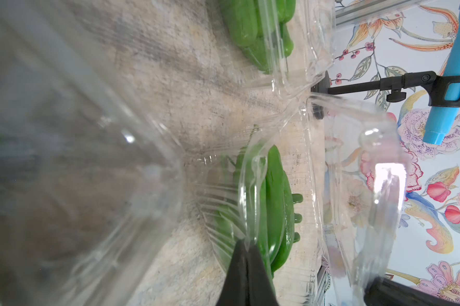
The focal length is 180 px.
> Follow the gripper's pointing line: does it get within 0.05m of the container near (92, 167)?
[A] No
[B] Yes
A
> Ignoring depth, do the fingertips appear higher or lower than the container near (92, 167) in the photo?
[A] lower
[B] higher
A
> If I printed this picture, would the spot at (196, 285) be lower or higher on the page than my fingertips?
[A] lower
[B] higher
A
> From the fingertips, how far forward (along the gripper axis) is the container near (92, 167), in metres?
0.008m
